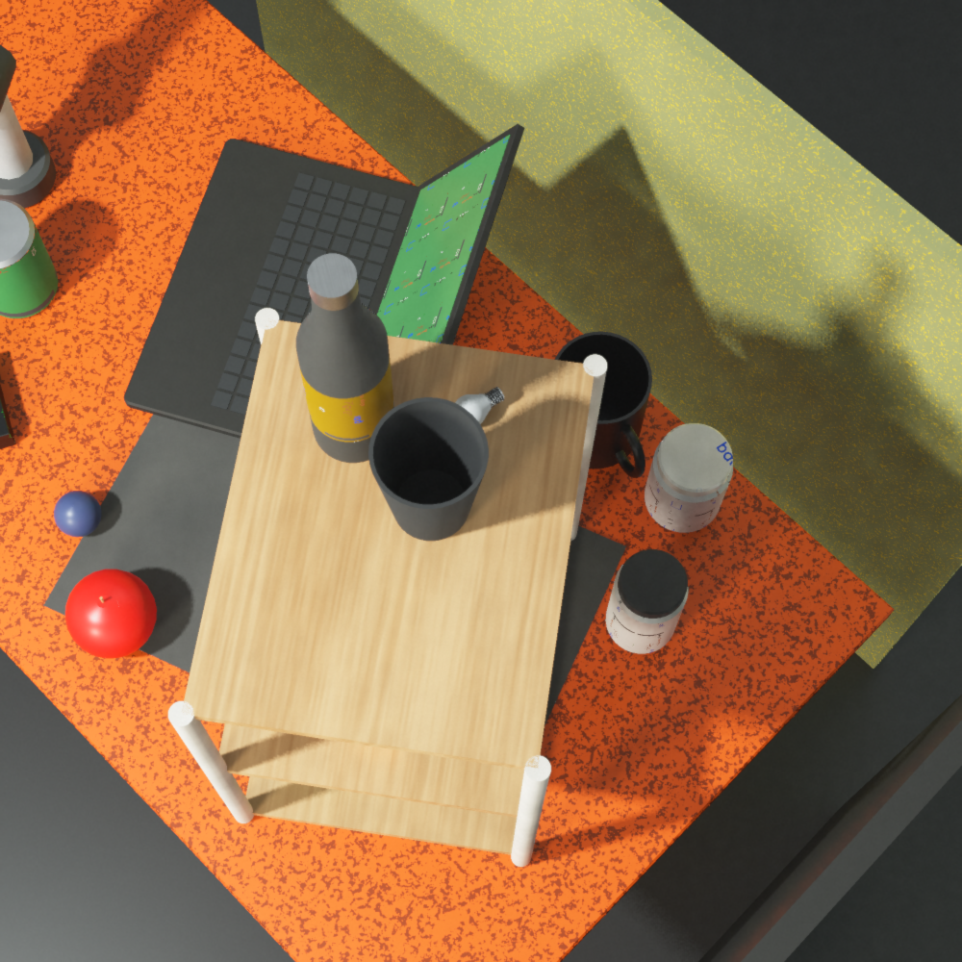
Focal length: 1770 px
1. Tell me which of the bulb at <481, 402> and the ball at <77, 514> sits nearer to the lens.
the bulb
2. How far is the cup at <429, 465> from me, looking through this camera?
~1.26 meters
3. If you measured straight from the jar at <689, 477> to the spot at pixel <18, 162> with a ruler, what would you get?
~0.72 meters
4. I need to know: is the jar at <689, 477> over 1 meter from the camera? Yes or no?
yes
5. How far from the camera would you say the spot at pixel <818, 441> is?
~1.93 meters
